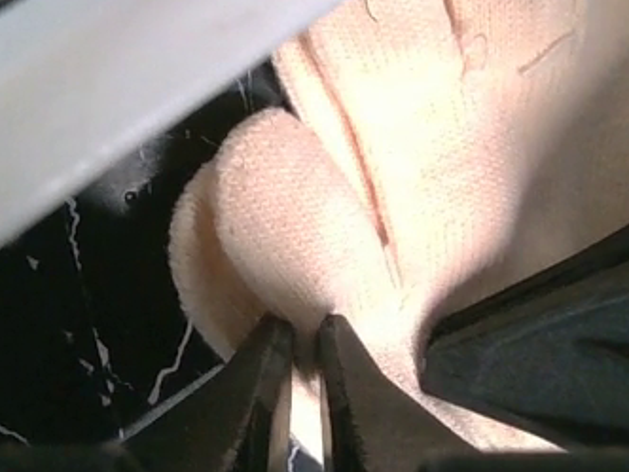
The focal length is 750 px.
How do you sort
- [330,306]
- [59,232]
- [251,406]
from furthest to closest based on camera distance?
[330,306] → [59,232] → [251,406]

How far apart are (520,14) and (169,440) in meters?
0.116

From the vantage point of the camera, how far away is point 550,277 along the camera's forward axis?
165 mm

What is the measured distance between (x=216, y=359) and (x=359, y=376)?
4.9cm

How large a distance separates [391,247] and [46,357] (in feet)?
0.237

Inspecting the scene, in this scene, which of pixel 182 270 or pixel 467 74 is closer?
pixel 182 270

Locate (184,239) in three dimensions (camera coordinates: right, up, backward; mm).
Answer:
(-23, -1, -130)

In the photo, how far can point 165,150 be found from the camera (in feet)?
0.421

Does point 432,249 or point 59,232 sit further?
point 432,249

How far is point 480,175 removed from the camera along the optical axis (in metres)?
0.163

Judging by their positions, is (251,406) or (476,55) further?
(476,55)

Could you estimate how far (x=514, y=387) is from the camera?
0.160 metres

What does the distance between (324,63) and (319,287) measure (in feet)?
0.139

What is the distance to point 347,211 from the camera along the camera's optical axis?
145 mm

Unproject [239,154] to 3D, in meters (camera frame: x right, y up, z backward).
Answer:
(-0.013, 0.014, -0.128)

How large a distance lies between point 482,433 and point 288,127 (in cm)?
9.3

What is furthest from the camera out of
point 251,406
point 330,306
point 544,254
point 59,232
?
point 544,254

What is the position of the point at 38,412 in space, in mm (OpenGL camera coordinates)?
(-48, -30, -127)

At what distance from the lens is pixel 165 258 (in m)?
0.134

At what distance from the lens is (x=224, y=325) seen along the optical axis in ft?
0.453

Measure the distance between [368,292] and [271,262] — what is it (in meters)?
0.028

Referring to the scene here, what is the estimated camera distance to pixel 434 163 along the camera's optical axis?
6.18 inches

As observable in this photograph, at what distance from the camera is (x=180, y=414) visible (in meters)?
0.092
